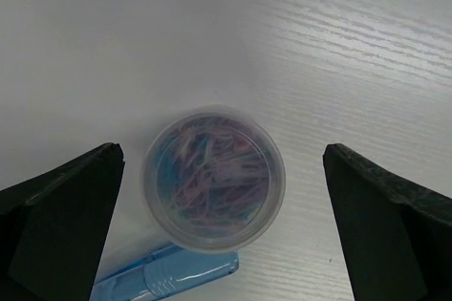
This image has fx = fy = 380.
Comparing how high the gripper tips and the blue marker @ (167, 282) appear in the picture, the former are higher.
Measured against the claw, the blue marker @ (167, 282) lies left.
